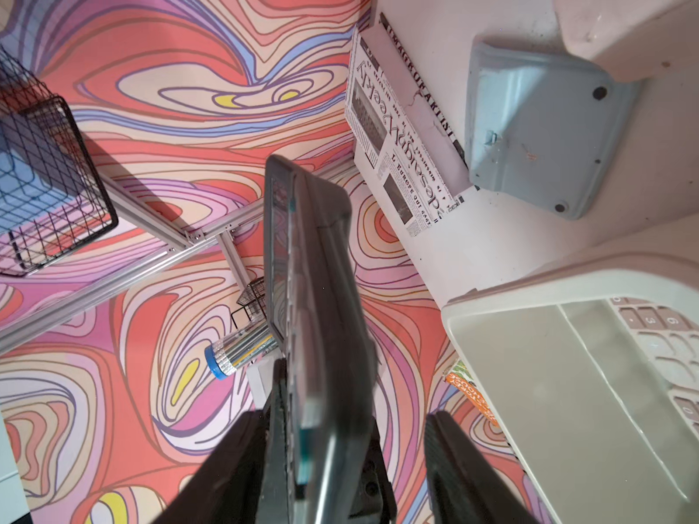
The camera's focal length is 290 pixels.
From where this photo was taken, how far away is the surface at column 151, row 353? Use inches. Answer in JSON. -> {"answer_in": 26.1}
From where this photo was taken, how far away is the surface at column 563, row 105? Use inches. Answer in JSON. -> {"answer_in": 8.8}
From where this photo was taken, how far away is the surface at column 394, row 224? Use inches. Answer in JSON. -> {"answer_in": 27.4}
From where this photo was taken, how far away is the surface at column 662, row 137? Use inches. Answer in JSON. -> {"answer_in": 7.6}
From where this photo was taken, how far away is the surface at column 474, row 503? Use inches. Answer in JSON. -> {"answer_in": 2.4}
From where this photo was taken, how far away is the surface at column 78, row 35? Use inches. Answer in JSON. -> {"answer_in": 11.8}
